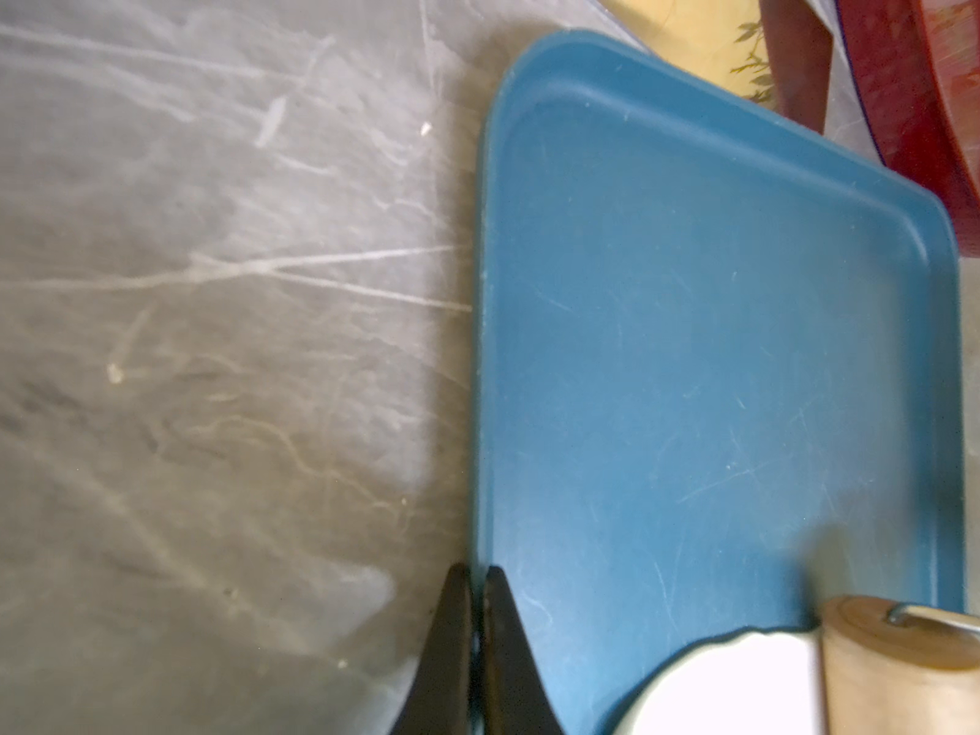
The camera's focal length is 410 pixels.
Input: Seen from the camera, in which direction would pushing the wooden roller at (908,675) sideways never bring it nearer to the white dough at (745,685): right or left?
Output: right
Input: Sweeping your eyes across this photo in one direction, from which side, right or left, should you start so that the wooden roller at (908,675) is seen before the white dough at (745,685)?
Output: right
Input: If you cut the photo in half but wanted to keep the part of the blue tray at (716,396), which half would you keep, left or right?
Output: right
